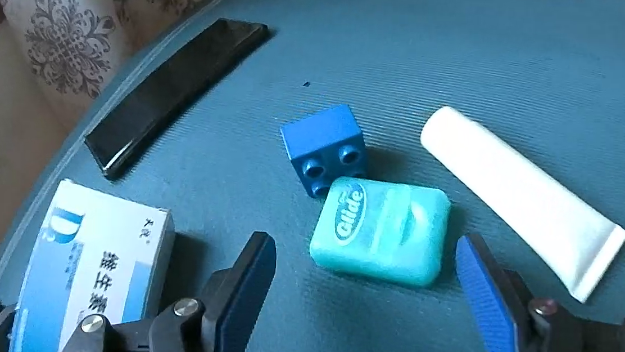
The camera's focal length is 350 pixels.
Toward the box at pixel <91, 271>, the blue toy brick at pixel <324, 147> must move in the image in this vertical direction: down.
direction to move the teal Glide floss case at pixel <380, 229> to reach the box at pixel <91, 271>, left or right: left
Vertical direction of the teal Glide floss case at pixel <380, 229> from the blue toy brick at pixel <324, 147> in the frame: down
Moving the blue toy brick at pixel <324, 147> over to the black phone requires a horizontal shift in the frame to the left.
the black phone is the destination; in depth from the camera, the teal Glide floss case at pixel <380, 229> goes farther
